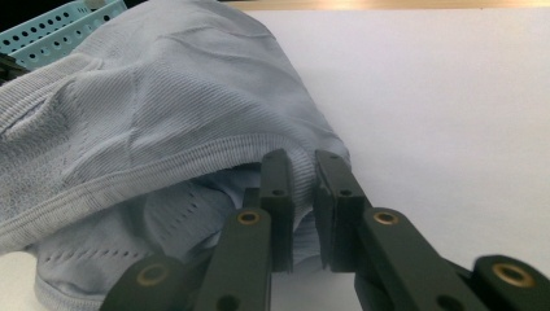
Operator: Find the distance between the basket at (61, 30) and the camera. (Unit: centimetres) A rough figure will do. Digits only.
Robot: 35
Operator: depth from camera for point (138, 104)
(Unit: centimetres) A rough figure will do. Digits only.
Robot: 9
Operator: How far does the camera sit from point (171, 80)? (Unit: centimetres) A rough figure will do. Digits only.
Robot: 9
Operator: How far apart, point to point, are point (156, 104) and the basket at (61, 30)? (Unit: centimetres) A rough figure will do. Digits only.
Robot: 36
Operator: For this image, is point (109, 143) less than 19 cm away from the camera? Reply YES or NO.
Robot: YES
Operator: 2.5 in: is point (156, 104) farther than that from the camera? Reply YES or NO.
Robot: YES
